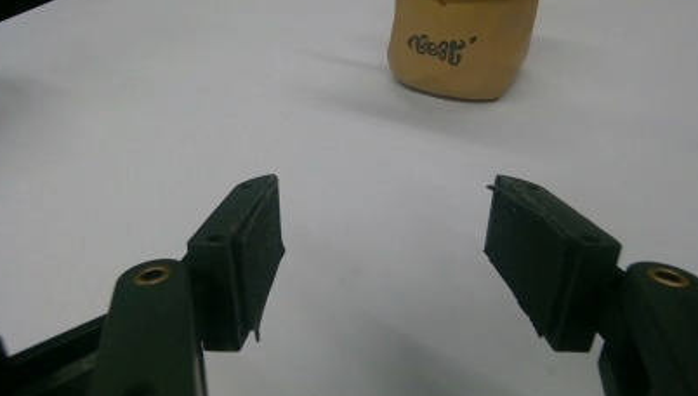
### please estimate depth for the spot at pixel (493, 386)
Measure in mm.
The depth is 118 mm.

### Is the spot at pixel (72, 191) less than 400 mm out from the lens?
Yes

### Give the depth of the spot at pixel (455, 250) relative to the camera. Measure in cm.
It's about 15.3 cm away.

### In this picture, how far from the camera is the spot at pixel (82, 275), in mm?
Its depth is about 172 mm.

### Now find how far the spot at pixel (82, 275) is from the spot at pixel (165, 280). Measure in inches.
Somewhere around 5.3 in.

